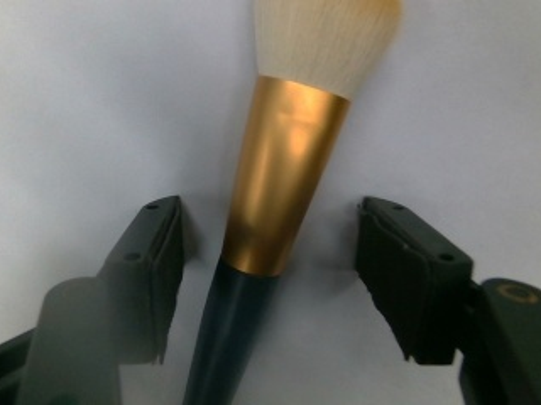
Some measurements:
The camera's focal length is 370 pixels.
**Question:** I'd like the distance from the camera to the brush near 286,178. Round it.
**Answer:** 9 cm

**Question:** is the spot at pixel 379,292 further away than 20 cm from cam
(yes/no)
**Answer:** no

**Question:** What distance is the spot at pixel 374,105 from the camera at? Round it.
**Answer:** 10 cm

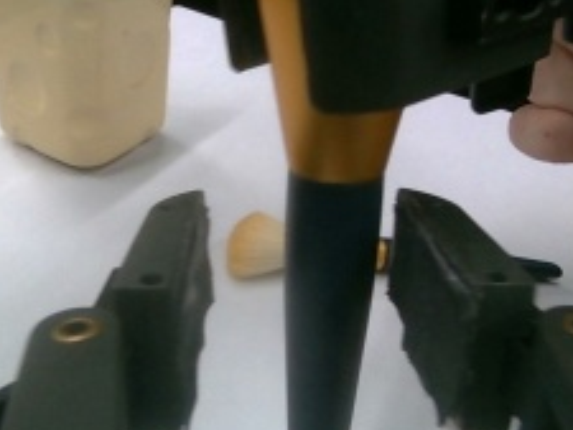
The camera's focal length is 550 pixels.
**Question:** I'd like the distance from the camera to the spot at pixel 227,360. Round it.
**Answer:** 22 cm

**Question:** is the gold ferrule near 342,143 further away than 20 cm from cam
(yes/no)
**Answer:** no

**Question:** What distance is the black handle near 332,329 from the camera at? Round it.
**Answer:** 9 cm

